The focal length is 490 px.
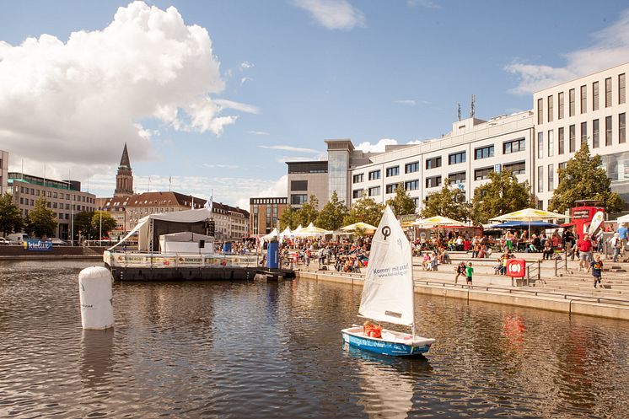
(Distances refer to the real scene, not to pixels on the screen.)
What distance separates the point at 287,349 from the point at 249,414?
6.88m

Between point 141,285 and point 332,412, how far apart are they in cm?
3430

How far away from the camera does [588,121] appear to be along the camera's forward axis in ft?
222

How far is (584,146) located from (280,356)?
47.3 metres

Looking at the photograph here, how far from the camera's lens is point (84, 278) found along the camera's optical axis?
883 inches

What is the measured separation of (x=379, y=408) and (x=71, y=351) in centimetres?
1244

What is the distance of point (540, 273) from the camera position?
34344 millimetres

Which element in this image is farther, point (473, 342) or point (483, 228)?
point (483, 228)

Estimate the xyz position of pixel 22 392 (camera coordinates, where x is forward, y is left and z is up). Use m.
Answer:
(14.53, 8.63, -5.40)

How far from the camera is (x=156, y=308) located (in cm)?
3014

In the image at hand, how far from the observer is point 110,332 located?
74.2 feet

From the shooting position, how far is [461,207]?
2773 inches

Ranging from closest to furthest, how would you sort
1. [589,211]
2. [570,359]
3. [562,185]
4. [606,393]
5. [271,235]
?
[606,393]
[570,359]
[589,211]
[562,185]
[271,235]

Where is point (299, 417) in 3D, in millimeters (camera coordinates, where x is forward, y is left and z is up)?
(13070, 392, -5531)

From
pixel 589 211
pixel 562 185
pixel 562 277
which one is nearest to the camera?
pixel 562 277

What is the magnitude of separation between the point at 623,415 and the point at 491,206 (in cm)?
4656

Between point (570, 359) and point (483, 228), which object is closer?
point (570, 359)

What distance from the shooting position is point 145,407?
1355cm

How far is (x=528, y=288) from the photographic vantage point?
32.7 metres

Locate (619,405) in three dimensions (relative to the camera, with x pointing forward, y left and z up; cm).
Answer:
(1402, -869, -557)

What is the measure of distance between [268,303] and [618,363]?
21089 millimetres

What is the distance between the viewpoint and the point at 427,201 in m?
72.5

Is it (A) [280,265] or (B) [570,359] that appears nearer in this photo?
(B) [570,359]
